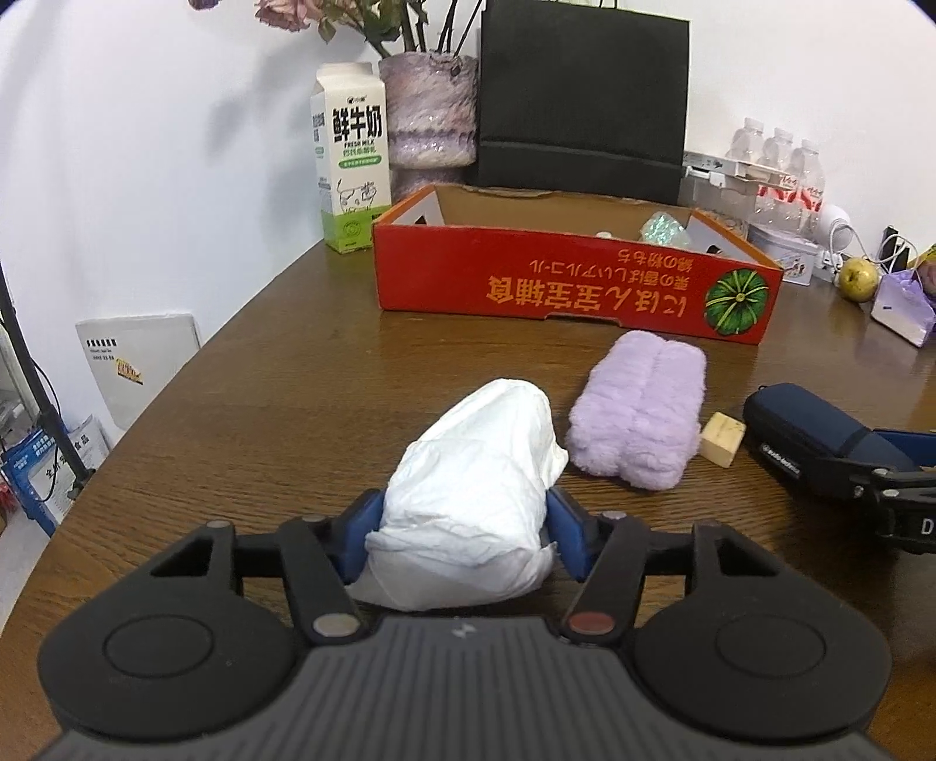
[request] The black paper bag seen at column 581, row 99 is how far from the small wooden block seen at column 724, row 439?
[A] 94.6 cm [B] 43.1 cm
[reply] B
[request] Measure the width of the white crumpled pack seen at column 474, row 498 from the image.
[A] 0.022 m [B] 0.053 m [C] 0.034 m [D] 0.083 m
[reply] B
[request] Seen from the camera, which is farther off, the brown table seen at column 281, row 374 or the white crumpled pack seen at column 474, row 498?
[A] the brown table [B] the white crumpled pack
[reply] A
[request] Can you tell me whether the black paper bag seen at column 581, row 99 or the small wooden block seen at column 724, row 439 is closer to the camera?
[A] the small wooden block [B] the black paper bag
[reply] A
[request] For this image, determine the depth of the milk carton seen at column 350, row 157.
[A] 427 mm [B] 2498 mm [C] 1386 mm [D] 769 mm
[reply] A
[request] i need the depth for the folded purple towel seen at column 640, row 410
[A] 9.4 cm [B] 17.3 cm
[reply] B
